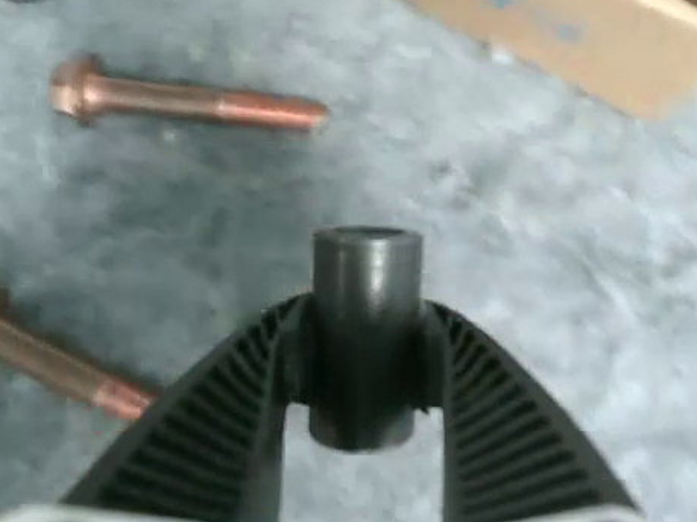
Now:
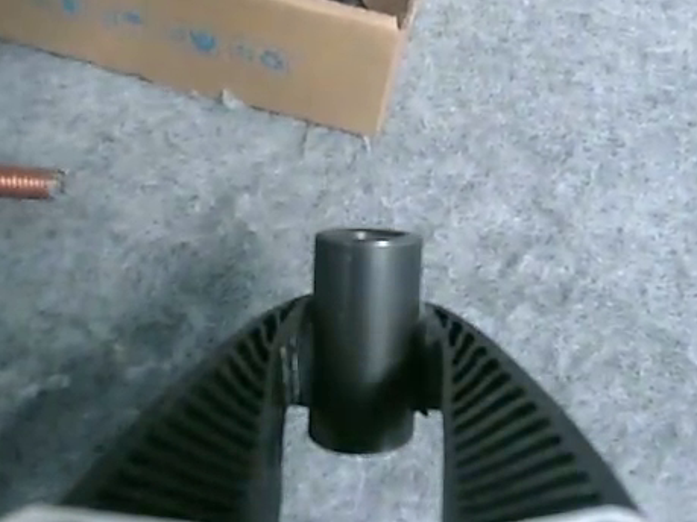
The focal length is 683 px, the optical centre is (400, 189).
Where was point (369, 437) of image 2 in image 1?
on the gripper
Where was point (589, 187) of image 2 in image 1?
out of view
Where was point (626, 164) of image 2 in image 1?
out of view
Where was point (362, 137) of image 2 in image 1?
[634, 120]
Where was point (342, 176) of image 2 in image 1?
[604, 168]
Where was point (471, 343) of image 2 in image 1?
on the gripper
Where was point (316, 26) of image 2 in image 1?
[637, 16]
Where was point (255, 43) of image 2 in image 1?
[553, 10]
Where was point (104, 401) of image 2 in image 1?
hidden
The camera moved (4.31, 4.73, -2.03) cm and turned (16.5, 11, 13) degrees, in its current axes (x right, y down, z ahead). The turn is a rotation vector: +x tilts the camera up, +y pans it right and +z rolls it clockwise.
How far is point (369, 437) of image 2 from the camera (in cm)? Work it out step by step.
In image 1: it moves with the camera, so can't triangulate
Estimated depth ≈ 11.7 cm
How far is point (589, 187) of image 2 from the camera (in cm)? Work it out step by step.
In image 1: out of view, so can't triangulate
Estimated depth ≈ 23.6 cm
